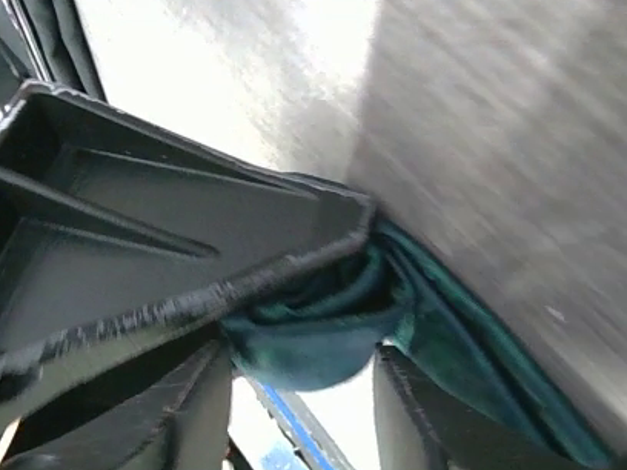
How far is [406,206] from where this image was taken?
133 millimetres

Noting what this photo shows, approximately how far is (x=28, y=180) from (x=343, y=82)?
0.228ft

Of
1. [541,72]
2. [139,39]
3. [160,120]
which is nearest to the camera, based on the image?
[541,72]

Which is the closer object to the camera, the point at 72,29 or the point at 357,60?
the point at 357,60

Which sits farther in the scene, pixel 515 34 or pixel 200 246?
pixel 200 246

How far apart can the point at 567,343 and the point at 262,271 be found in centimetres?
6.2

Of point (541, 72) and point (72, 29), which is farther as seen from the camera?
point (72, 29)

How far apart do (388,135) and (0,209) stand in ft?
0.273

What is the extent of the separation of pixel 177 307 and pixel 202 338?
38mm

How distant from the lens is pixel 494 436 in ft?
0.275

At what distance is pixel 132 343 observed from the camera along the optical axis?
0.398 feet

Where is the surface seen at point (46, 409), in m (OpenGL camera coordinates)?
(-0.069, -0.045, -0.150)

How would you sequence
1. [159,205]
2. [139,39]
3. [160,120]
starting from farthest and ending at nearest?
[160,120] > [139,39] > [159,205]

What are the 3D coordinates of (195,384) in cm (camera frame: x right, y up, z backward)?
(-2.1, -2.7, -10.7)

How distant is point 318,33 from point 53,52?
8.73 inches

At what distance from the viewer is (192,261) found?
12.9cm

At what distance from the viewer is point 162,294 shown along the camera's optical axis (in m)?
0.124

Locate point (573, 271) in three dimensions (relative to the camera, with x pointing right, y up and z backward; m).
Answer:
(0.044, -0.006, -0.100)

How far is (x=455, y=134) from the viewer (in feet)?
0.353

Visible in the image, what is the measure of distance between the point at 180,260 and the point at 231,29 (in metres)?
0.067

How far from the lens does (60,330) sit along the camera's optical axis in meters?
0.119

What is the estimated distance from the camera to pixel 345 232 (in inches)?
5.33

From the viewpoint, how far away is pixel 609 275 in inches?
3.70
